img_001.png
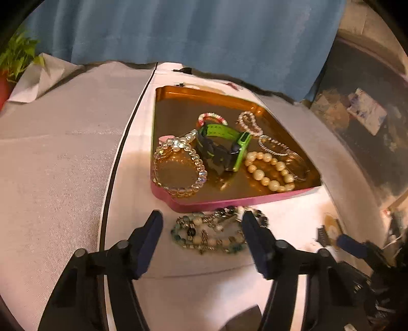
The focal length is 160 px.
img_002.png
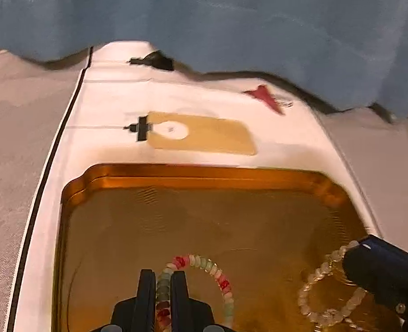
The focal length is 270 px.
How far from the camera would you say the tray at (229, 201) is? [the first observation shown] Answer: From the lens, the tray at (229, 201) is about 13.8 cm away.
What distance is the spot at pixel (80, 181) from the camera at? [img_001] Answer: The image puts the spot at pixel (80, 181) at a depth of 12.6 cm.
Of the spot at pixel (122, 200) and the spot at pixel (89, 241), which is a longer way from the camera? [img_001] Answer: Looking at the spot at pixel (122, 200) and the spot at pixel (89, 241), the one further back is the spot at pixel (122, 200).
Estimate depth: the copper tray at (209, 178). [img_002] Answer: Measured from the camera, the copper tray at (209, 178) is 22.8 cm away.
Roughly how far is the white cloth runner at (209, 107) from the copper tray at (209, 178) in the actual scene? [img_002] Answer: The real-world distance between the white cloth runner at (209, 107) and the copper tray at (209, 178) is approximately 12.2 cm.
